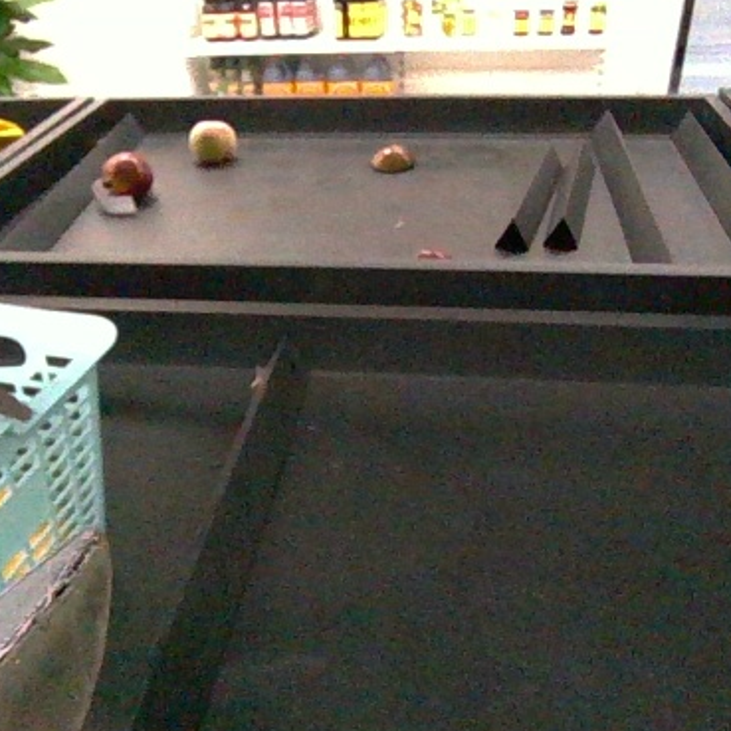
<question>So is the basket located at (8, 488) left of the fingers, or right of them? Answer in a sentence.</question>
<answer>Aligning the TCP with the basket requires a shift to the left.</answer>
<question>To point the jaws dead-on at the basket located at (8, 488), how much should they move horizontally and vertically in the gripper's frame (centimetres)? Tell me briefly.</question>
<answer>Go 22.7 centimetres left and 22.3 centimetres down.</answer>
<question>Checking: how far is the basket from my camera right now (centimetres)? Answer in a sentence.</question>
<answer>Looking through the camera, the basket is about 47.5 centimetres away.</answer>
